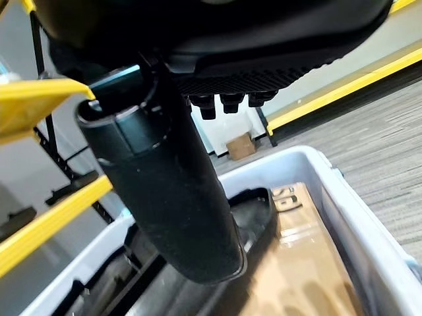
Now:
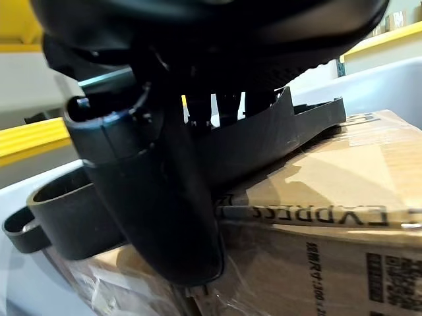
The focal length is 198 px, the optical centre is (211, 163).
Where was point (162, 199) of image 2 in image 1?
moved
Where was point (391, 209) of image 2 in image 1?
out of view
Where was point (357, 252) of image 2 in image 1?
out of view
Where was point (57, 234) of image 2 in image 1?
out of view
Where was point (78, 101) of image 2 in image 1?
on the gripper
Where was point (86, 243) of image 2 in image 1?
out of view
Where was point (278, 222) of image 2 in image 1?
out of view
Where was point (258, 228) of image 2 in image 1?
out of view
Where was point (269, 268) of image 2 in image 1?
out of view
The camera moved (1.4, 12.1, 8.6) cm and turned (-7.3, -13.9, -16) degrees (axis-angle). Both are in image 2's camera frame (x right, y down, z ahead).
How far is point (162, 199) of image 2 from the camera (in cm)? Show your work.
Same point in image 1: it moved, so can't triangulate
Depth: about 6.7 cm
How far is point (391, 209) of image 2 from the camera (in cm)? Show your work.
Same point in image 1: out of view, so can't triangulate
Depth: about 6.2 cm
